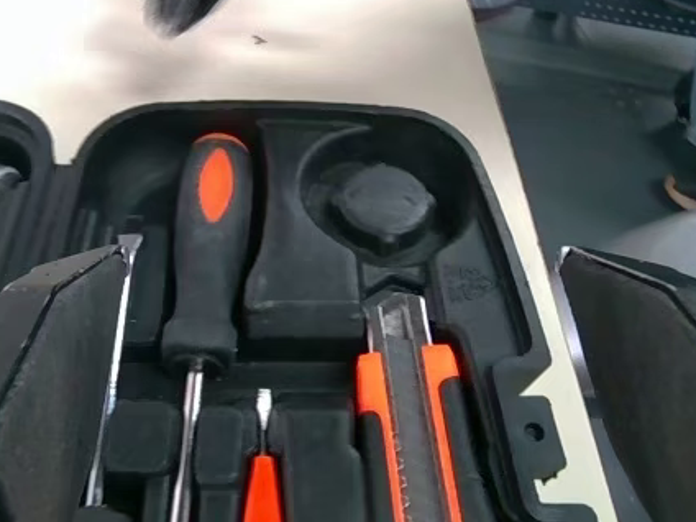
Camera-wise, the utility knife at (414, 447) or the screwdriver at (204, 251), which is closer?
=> the utility knife
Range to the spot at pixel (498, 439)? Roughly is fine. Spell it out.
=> seven inches
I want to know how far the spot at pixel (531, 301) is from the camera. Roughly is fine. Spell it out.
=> eight inches
